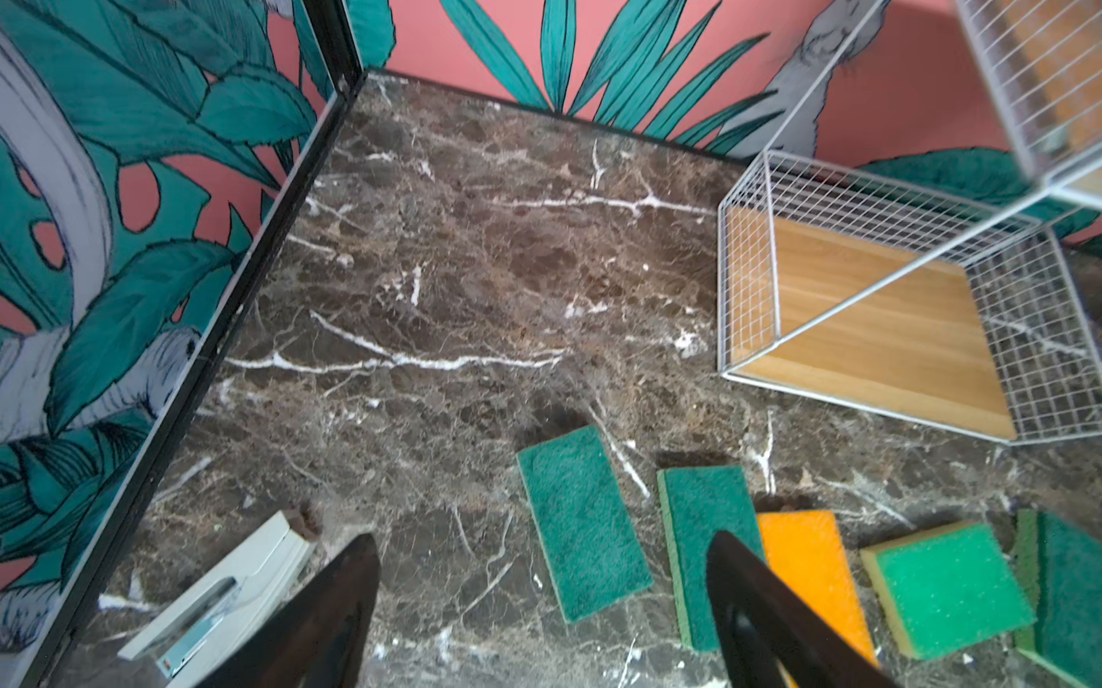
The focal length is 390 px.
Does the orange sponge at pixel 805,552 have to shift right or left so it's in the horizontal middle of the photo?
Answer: left
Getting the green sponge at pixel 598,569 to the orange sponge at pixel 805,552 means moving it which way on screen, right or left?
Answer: right
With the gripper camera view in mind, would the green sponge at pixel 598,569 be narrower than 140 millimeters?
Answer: yep
